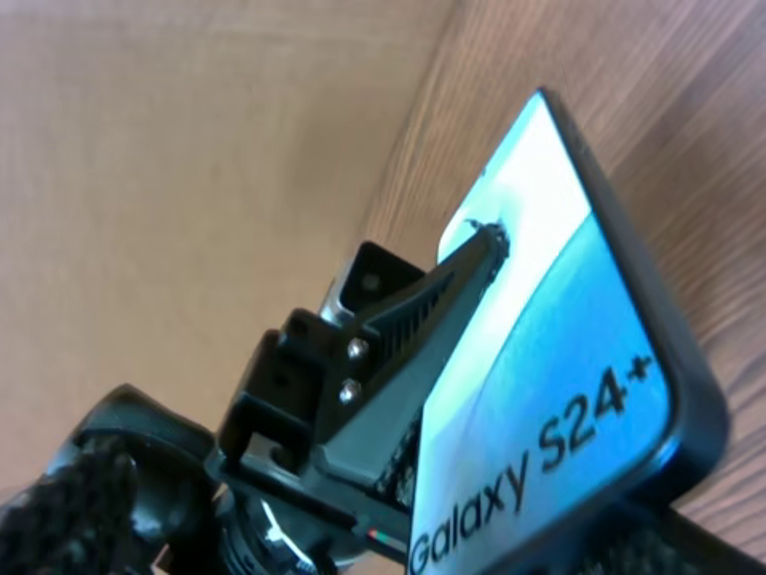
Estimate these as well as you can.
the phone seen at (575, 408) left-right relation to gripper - right
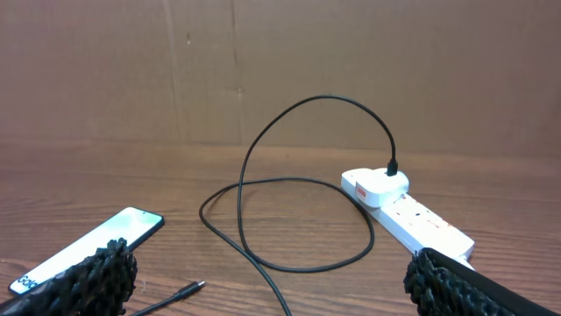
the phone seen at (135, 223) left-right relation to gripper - left
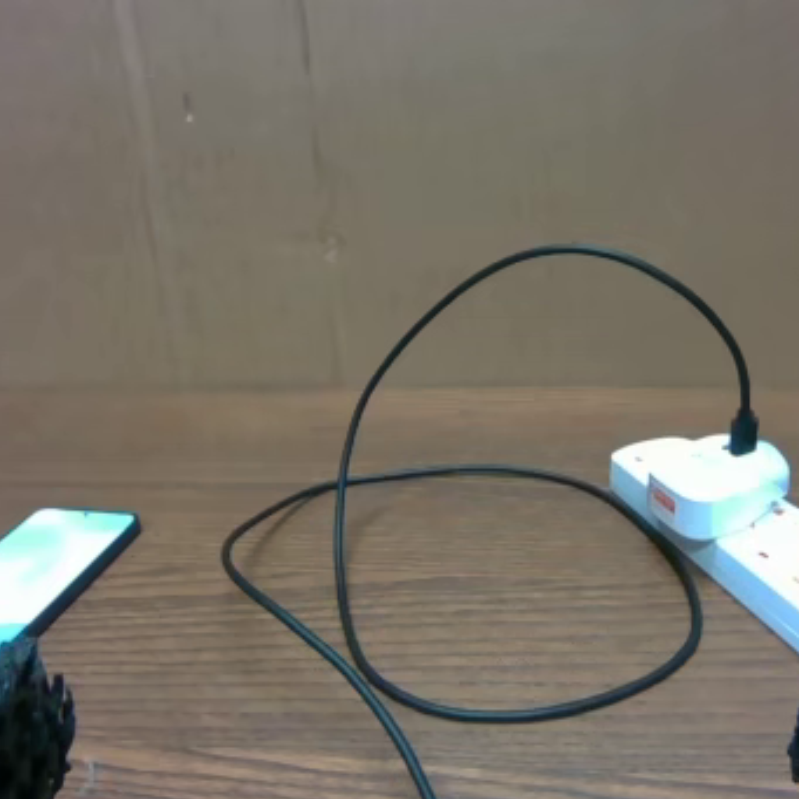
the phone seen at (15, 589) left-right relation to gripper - left
